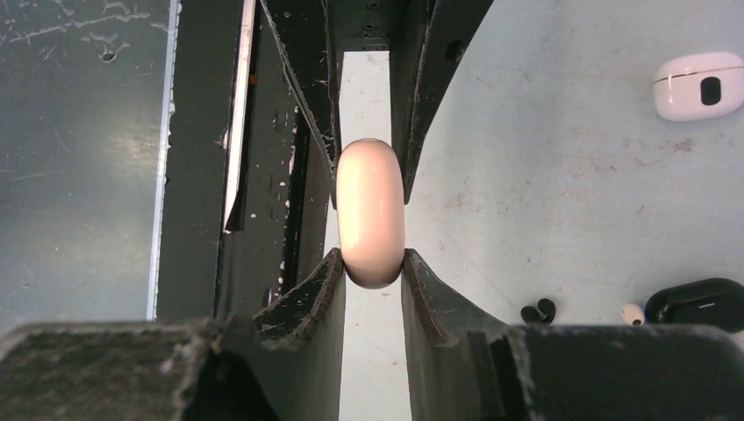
The cream charging case at pixel [698, 81] to the right of the gripper? Reply YES or NO. YES
To bring the cream charging case at pixel [698, 81] to the black earbud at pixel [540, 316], is the motion to the right or to the left in the image? Left
in the photo, does the cream charging case at pixel [698, 81] have to go down or up to get to the black earbud? Down
